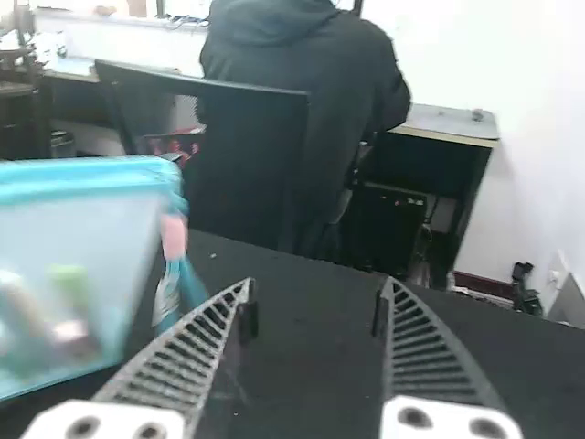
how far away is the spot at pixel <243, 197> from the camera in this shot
909 mm.
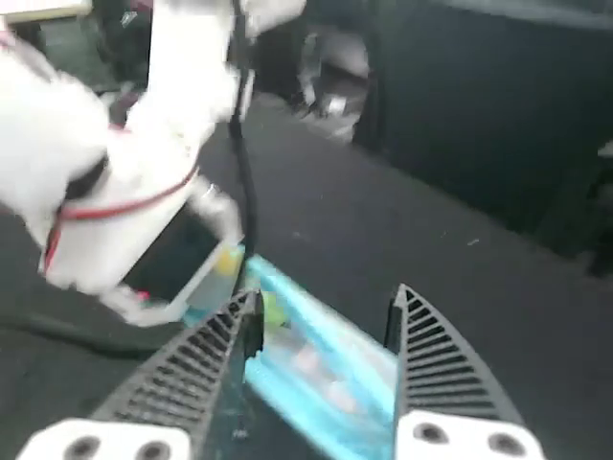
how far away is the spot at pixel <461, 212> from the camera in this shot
488 mm.
